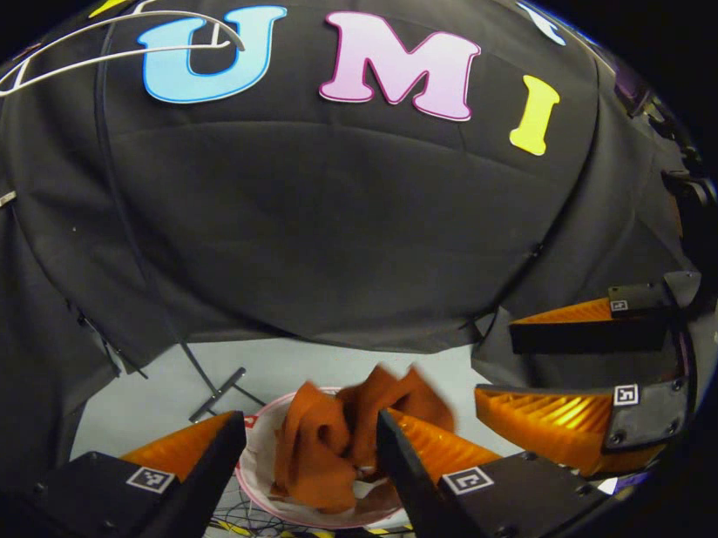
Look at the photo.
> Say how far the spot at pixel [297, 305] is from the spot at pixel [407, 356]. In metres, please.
0.627 metres
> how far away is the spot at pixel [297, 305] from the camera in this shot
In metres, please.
0.952 metres
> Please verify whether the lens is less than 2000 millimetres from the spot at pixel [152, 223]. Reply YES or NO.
YES
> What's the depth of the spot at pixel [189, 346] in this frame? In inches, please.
42.5 inches
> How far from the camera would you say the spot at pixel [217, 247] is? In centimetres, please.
72.5 centimetres
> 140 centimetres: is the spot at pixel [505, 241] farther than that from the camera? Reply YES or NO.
NO
